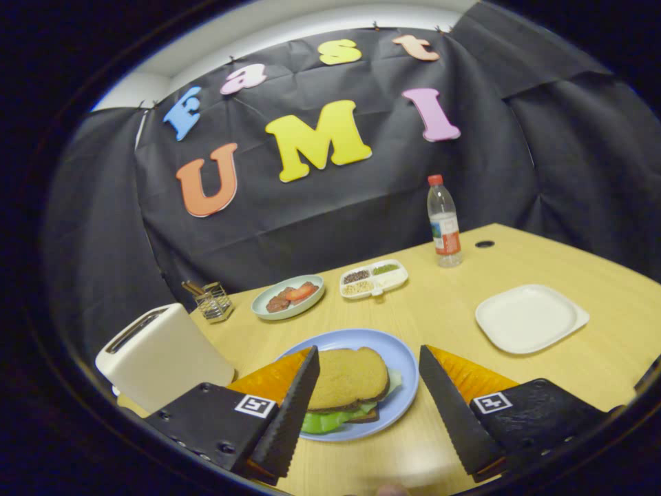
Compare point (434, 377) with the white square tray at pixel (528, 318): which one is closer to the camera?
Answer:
point (434, 377)
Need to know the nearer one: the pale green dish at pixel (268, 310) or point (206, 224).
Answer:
the pale green dish at pixel (268, 310)
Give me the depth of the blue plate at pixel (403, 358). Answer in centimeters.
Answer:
22.3 centimetres
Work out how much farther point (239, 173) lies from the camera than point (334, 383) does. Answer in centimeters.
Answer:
61.0 centimetres
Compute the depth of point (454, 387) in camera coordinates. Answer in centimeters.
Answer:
7.3 centimetres
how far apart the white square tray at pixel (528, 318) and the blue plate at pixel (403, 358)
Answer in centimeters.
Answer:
18.2 centimetres
